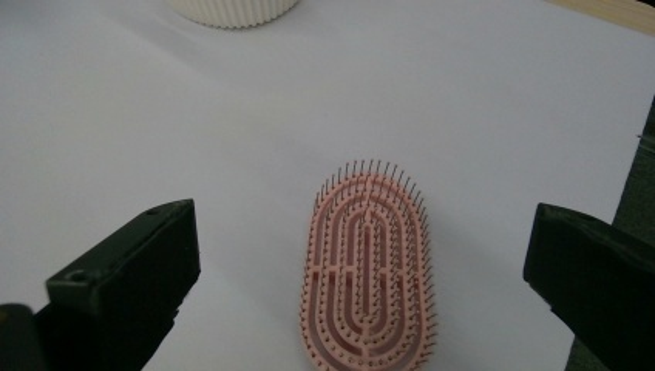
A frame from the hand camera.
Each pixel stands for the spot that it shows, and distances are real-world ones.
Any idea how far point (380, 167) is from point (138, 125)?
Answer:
187 mm
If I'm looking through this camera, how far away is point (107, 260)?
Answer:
61 mm
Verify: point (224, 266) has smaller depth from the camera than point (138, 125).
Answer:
yes
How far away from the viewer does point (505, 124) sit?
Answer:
250 mm
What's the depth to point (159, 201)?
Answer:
224 mm
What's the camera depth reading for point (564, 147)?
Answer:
240 mm
